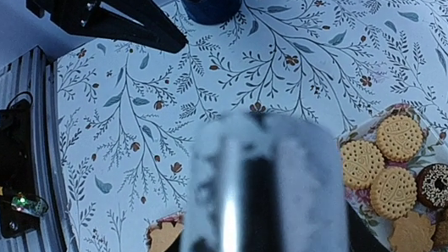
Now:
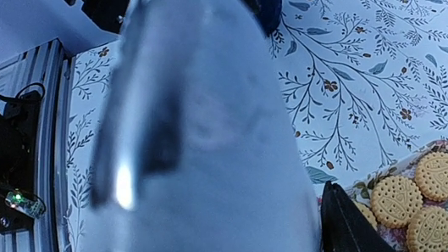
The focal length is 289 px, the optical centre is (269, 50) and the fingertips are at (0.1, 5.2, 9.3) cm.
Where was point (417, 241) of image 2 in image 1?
[379, 200]
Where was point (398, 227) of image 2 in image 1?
[362, 189]
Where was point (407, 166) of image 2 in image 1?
[369, 131]
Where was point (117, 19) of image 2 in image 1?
[80, 23]
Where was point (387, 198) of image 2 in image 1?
[349, 162]
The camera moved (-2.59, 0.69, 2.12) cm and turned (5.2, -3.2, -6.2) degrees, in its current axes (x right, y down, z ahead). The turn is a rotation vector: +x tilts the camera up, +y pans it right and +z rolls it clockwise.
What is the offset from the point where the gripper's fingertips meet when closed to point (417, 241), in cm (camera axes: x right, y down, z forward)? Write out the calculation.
Same point in image 1: (379, 200)
Lens distortion: too large to triangulate
Estimated depth ~ 17.1 cm
Right of the camera ~ 11.5 cm
Down from the camera ~ 14.9 cm
From the fingertips = (right, down, depth) - fingertips = (11.5, 14.9, 17.1) - (0.1, 5.2, 9.3) = (11.4, 9.7, 7.8) cm
Would closing now pinch that exact spot? no
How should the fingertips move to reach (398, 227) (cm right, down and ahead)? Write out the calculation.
Same point in image 1: (362, 189)
Lens distortion: too large to triangulate
Estimated depth ~ 19.4 cm
Right of the camera ~ 10.8 cm
Down from the camera ~ 14.8 cm
From the fingertips = (right, down, depth) - fingertips = (10.8, 14.8, 19.4) - (0.1, 5.2, 9.3) = (10.7, 9.6, 10.1) cm
Would closing now pinch that exact spot? no
